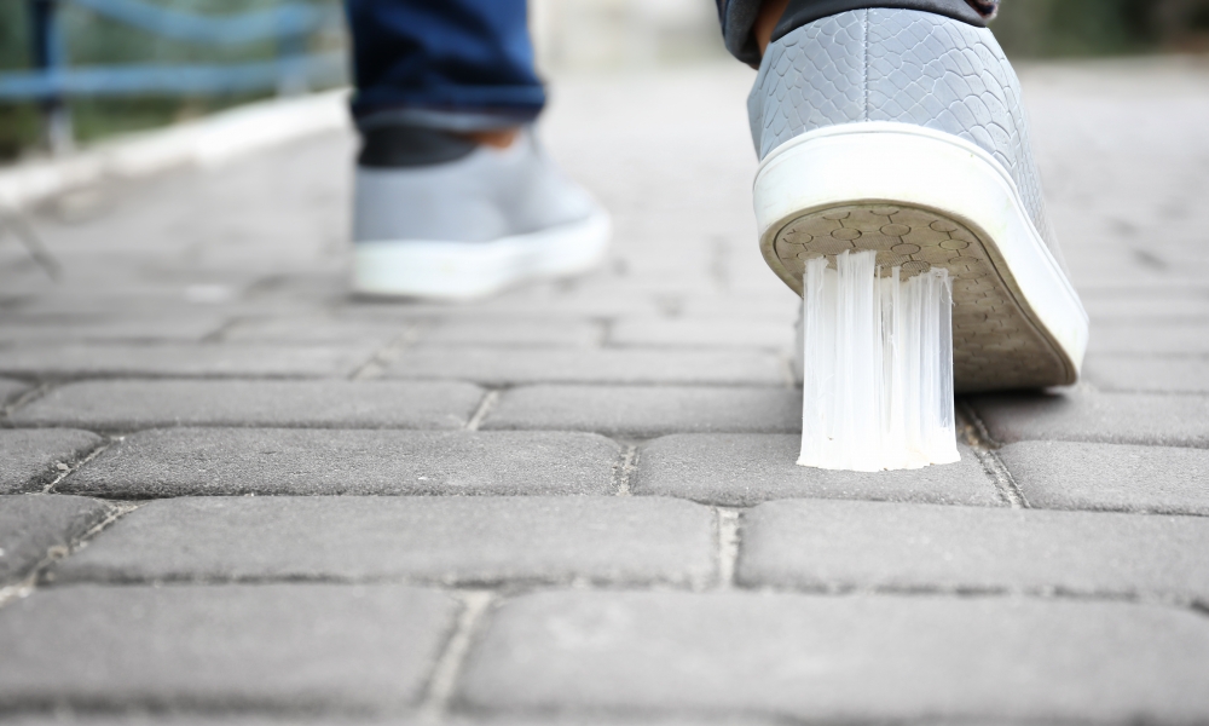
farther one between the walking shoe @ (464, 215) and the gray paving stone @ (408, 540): the walking shoe
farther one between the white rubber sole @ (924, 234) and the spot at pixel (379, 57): the spot at pixel (379, 57)
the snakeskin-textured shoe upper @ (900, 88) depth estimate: 60 cm
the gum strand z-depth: 62 cm
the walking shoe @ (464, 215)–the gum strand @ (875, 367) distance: 40 cm
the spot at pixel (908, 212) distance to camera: 58 cm
